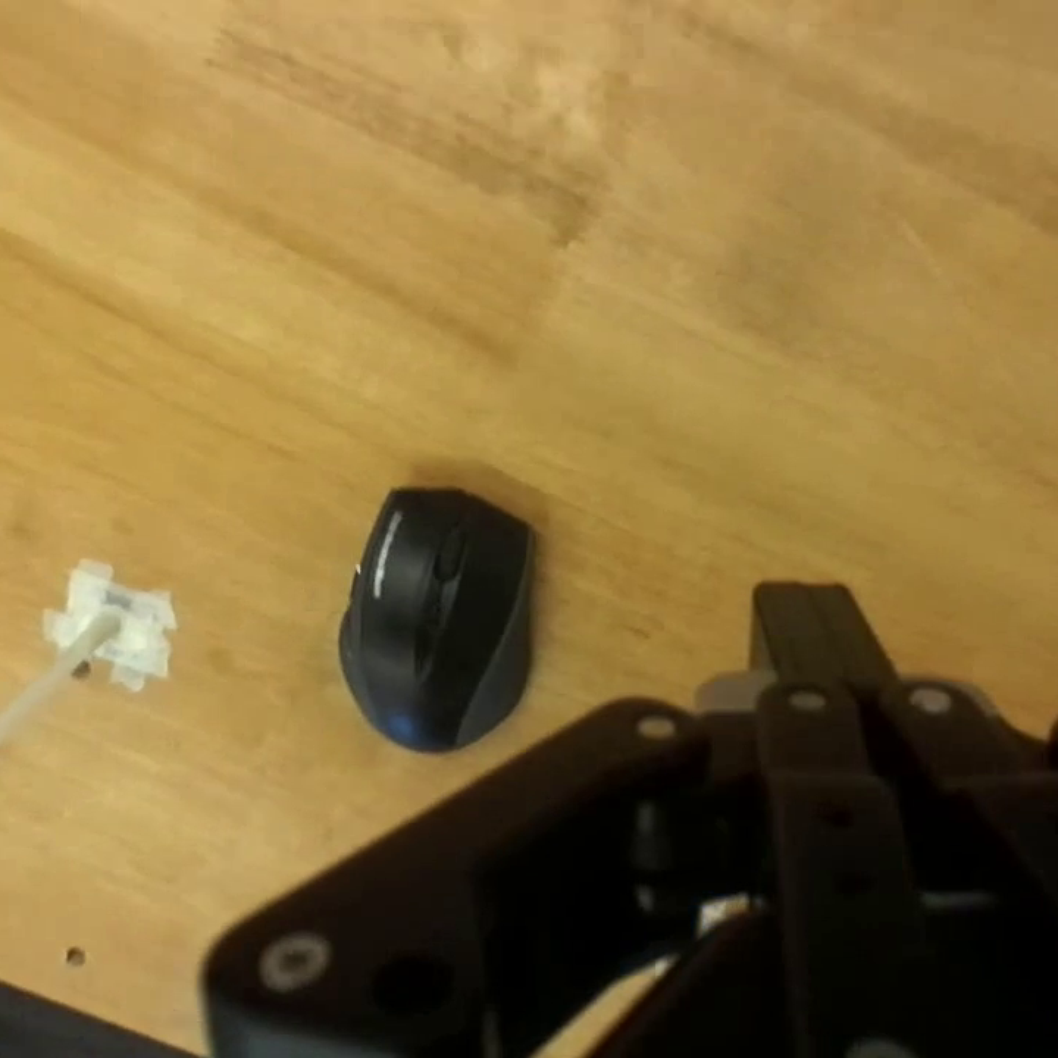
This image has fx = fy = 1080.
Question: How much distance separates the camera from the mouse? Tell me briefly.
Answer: In this image, the depth of the mouse is roughly 37.8cm.

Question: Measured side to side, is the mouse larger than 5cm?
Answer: yes

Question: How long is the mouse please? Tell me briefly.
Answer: Lengthwise, the mouse comes in at around 10.1cm.

